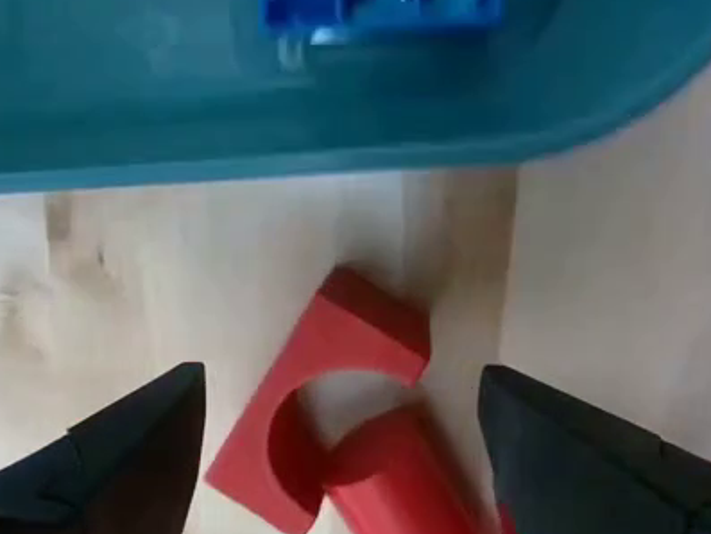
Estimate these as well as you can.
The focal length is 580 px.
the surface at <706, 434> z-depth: 15.9 centimeters
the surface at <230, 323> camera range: 16.6 centimeters
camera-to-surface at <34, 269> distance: 16.8 centimeters
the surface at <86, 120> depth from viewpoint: 15.2 centimeters
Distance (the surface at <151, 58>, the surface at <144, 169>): 8.7 centimeters
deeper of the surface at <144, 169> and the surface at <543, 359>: The surface at <543, 359>
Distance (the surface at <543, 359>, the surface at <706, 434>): 4.6 centimeters
